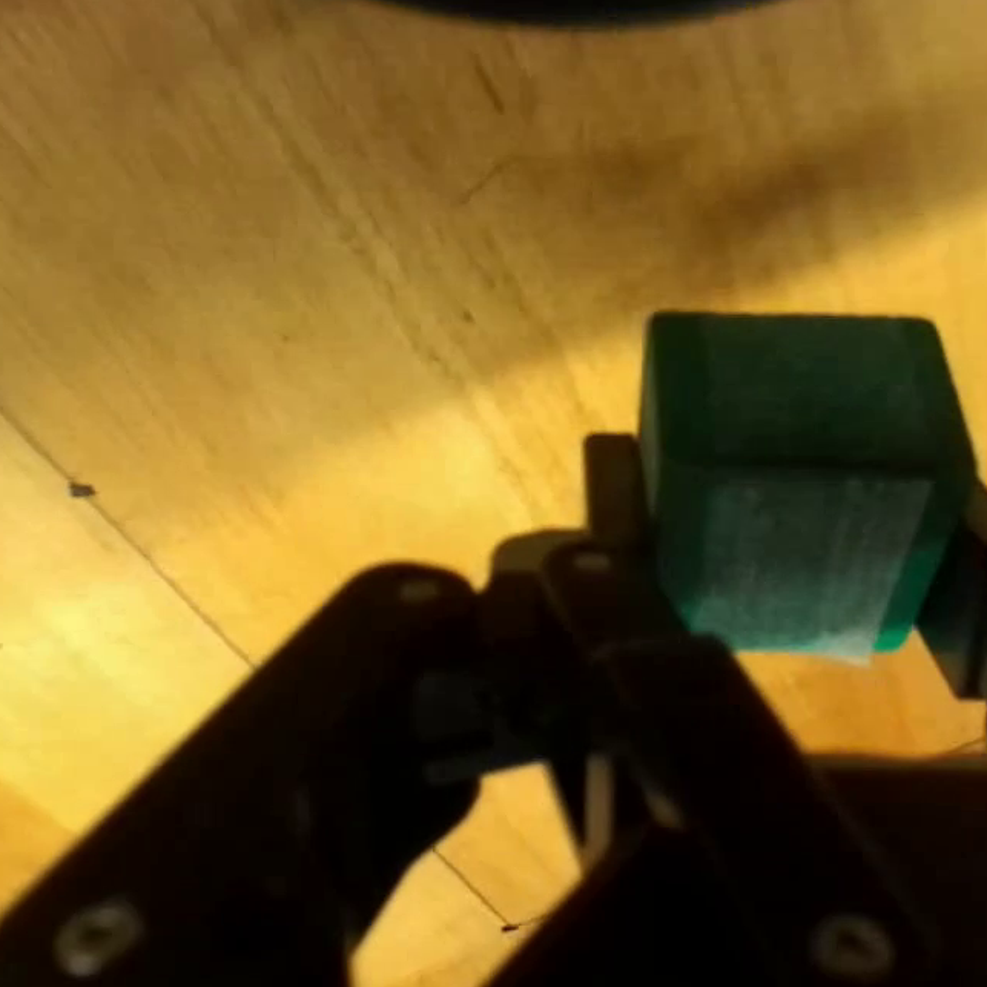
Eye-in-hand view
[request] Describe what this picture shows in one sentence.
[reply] A dark robot gripper holds a green block with a pale strip on its side above a sunlit wooden surface.
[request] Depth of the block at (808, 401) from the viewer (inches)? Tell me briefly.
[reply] It's 5.6 in away.
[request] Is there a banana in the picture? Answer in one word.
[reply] No
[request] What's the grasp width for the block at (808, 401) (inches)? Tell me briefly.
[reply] Probably around 1.5 in.
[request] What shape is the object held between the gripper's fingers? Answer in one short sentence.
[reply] It is a box shape, roughly like a cube.
